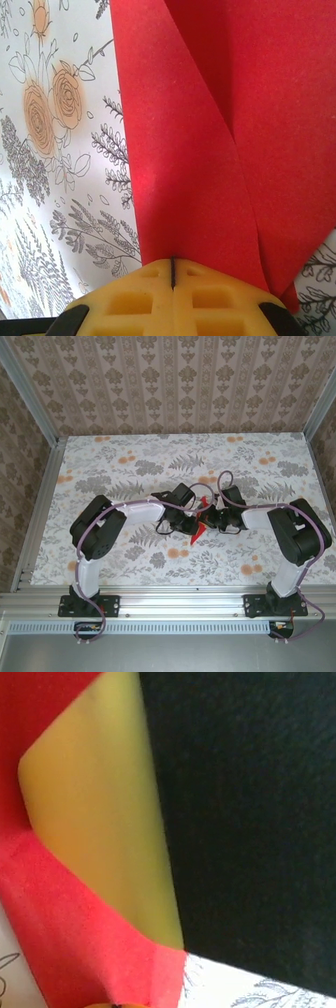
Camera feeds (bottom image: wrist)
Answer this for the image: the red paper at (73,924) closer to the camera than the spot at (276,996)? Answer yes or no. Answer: yes
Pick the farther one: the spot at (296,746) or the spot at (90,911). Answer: the spot at (90,911)
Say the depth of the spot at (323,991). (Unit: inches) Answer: 2.0in
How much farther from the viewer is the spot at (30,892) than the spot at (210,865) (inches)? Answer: 1.2in
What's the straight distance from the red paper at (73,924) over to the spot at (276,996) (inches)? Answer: 2.9in
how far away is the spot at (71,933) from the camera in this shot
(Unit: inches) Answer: 3.3in
